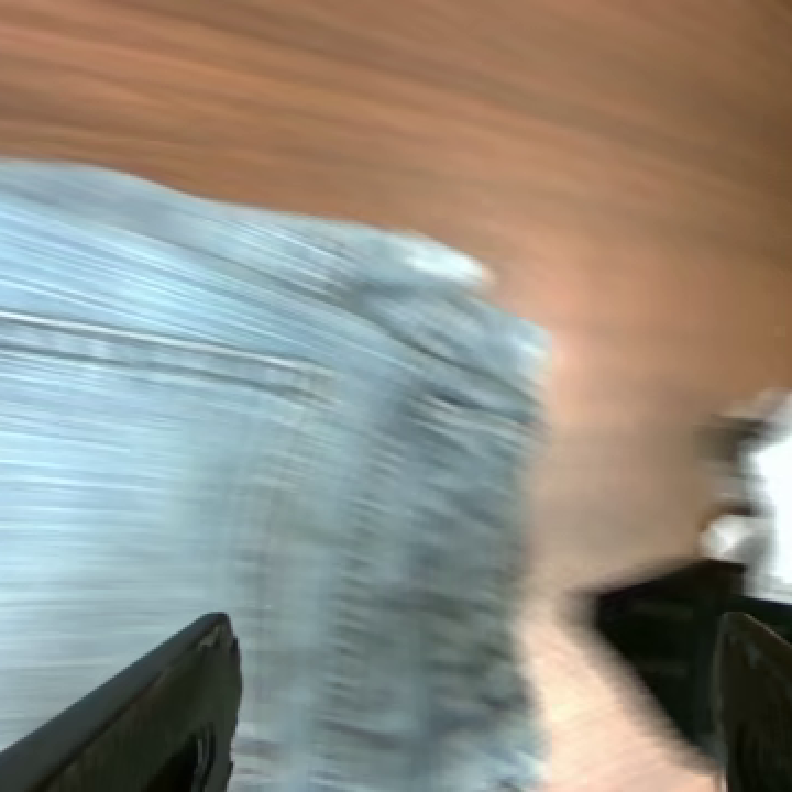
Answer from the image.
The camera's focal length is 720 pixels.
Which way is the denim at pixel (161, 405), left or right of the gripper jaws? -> Relative to the end effector, the denim at pixel (161, 405) falls on the left.
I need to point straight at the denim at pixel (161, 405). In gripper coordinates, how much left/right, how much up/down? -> Aligning the claw with the denim at pixel (161, 405) in the gripper's own frame takes 0.113 m left and 0.040 m down.
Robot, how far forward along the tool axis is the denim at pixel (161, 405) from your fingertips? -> The approach depth from the fingertips to the denim at pixel (161, 405) is about 0.151 m.
